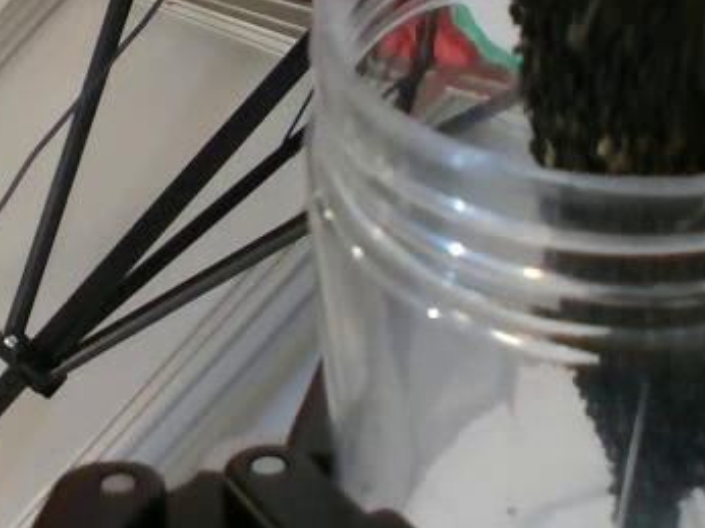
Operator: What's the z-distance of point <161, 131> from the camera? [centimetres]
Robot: 189.4 cm
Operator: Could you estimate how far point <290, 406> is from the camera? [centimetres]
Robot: 113.3 cm
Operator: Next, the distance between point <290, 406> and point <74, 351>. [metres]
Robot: 0.268 m
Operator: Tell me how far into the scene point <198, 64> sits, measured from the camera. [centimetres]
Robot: 196.0 cm
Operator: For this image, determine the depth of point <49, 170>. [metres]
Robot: 2.160 m
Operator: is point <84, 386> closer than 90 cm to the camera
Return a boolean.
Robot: false
